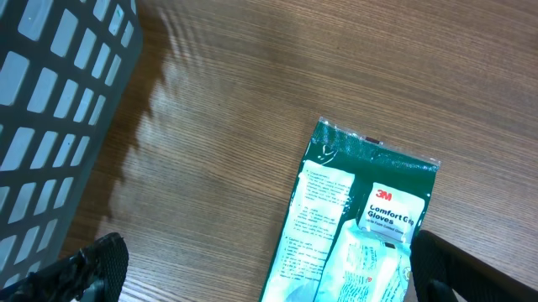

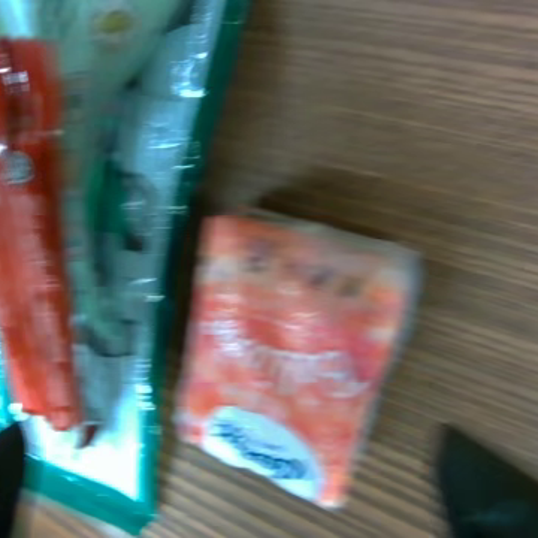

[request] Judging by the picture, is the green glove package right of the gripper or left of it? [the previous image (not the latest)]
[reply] right
